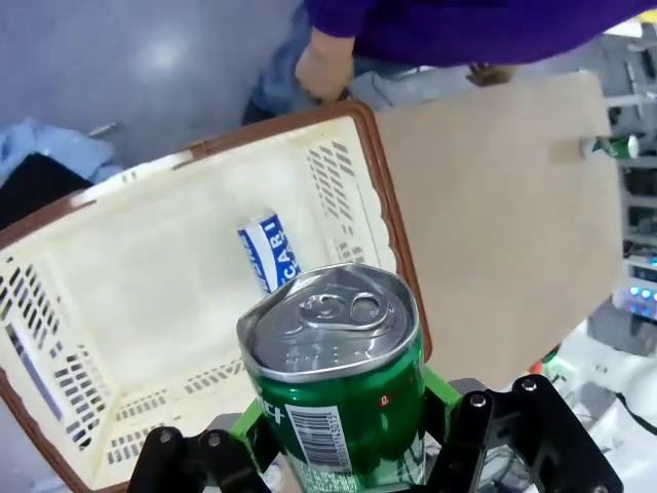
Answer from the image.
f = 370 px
Query: From the camera, how far is the blue-and-white can @ [268, 251]? Use meters. Round it.
Result: 0.43 m
Query: What is the depth value of the point at [58, 214]? Use meters. Round it.
Result: 0.21 m
Query: Tell me the distance between the camera and the point at [591, 366]. Use meters. Round it.
Result: 0.86 m
Query: What distance separates the point at [177, 81] from the camera? Use meters. Round it.
Result: 1.06 m
